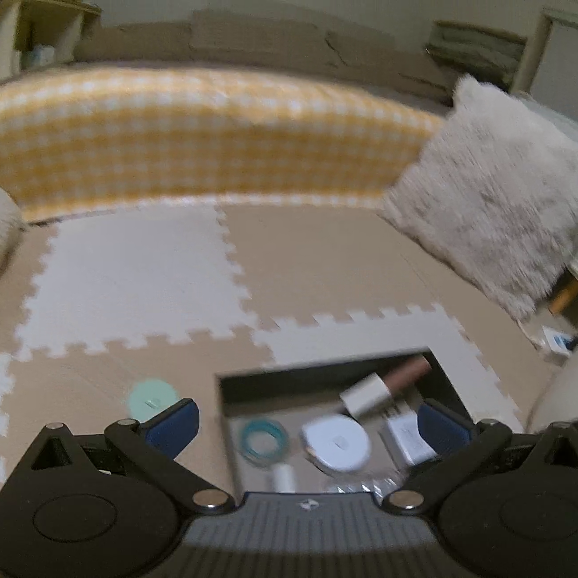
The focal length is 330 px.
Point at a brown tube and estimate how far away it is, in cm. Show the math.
Position in the image: (403, 376)
Edge pixels: (386, 387), (427, 360)
Span in pixels = sqrt((427 - 386)**2 + (387 - 360)**2) = 49 px
Actual span ~ 4.6 cm
Distance from the camera = focal length * actual span / span in pixels = 330 * 4.6 / 49 = 31.0 cm
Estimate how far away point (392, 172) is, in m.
0.595
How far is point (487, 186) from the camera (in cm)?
46.1
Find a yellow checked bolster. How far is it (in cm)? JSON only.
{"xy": [80, 141], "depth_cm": 34.7}
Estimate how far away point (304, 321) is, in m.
0.390
